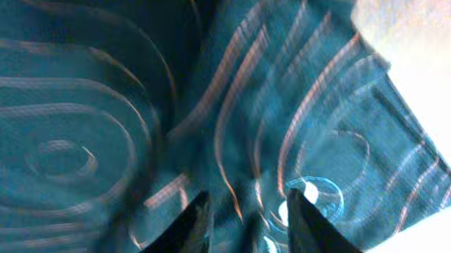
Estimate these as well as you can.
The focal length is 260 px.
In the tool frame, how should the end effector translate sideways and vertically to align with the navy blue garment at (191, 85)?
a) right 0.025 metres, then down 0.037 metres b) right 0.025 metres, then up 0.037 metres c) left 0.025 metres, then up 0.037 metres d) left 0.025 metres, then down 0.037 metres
c)
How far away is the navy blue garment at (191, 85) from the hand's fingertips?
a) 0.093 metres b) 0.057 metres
b)
